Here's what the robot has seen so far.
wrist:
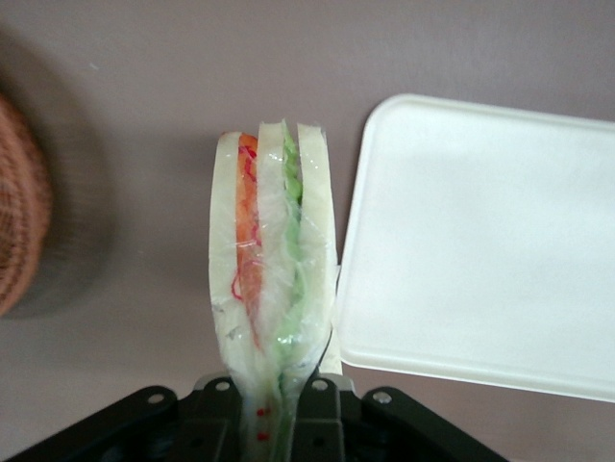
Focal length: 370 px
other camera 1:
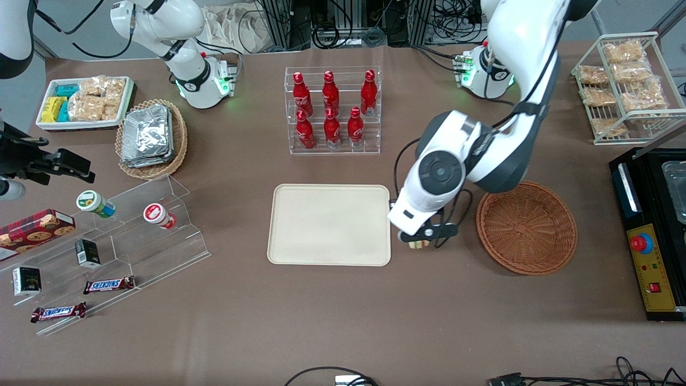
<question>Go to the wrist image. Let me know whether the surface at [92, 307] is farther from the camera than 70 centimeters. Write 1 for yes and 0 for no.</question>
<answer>0</answer>
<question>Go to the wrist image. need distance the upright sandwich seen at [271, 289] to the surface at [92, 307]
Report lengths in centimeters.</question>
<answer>35.2</answer>
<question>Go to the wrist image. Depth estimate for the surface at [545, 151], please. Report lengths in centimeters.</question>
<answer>31.6</answer>
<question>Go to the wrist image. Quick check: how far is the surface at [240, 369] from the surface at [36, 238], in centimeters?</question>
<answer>28.2</answer>
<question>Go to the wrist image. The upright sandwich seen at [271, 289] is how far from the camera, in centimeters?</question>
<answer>12.3</answer>
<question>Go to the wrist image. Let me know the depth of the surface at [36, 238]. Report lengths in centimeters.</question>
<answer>30.7</answer>
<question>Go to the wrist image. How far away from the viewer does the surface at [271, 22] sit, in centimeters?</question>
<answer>29.6</answer>
